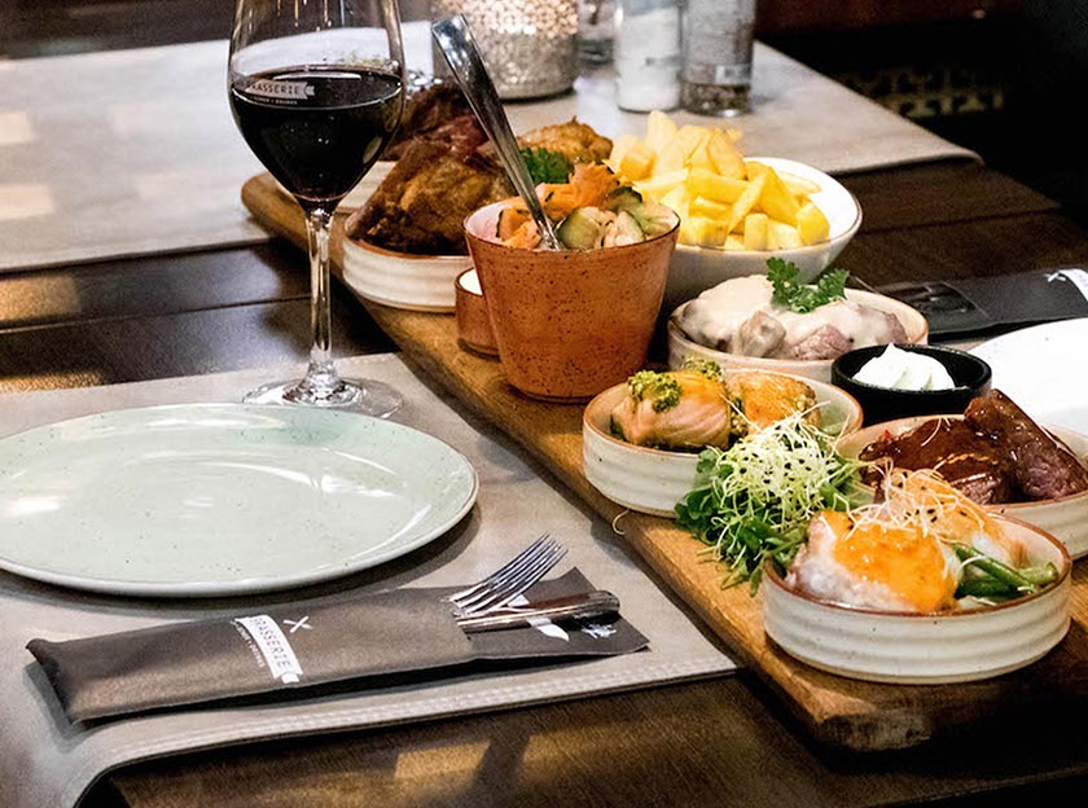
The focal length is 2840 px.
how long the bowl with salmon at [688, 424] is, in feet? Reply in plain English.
At full length, the bowl with salmon at [688, 424] measures close to 0.4 feet.

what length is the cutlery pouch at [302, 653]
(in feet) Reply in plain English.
The longest visible dimension of the cutlery pouch at [302, 653] is 0.8 feet.

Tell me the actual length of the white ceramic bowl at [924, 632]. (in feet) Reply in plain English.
Along its longest axis, the white ceramic bowl at [924, 632] measures 0.4 feet.

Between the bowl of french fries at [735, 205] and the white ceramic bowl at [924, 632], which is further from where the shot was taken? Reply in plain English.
Between the bowl of french fries at [735, 205] and the white ceramic bowl at [924, 632], the one that lies farther from the camera is the bowl of french fries.

